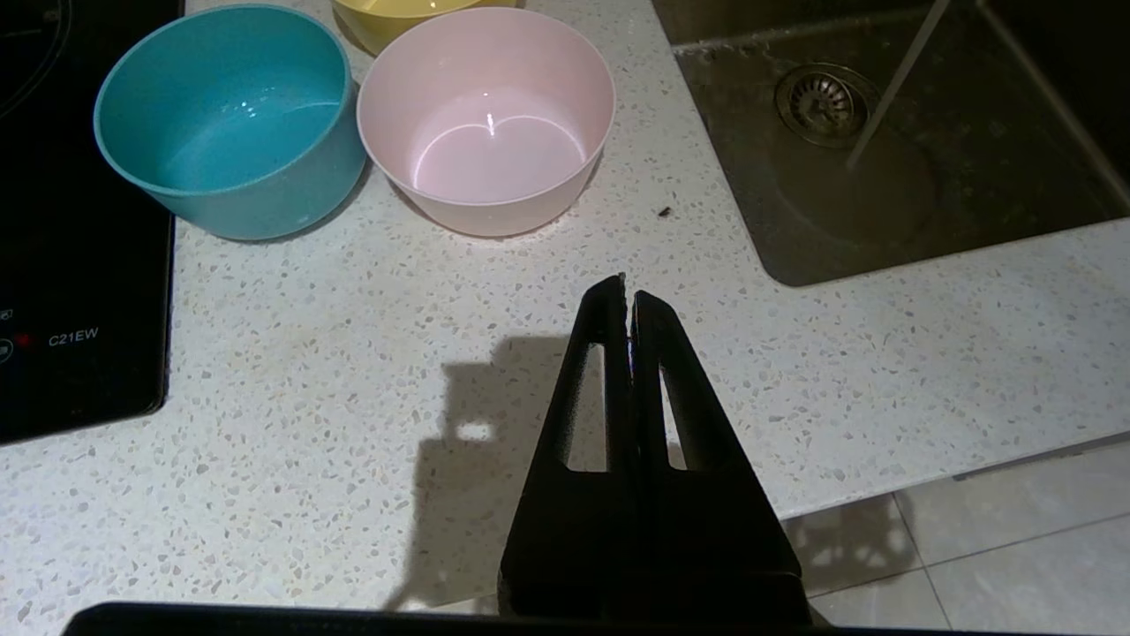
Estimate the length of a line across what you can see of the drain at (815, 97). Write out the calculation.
Physical size ≈ 9.4 cm
Endpoints: (782, 79), (864, 124)
Apparent size = sqrt((864 - 782)^2 + (124 - 79)^2) = 94 px
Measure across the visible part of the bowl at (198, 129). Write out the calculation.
Physical size ≈ 11.0 cm
Endpoints: (97, 144), (354, 106)
Apparent size = sqrt((354 - 97)^2 + (144 - 106)^2) = 260 px
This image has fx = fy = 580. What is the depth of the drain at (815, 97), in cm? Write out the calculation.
Depth = focal length * physical size / apparent size = 580 * 9.4 / 94 = 58.0 cm
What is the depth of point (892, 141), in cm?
56.1
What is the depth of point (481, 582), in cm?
22.2
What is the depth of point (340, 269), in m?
0.274
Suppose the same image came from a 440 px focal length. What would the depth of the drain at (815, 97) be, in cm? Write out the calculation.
Depth = focal length * physical size / apparent size = 440 * 9.4 / 94 = 44.0 cm
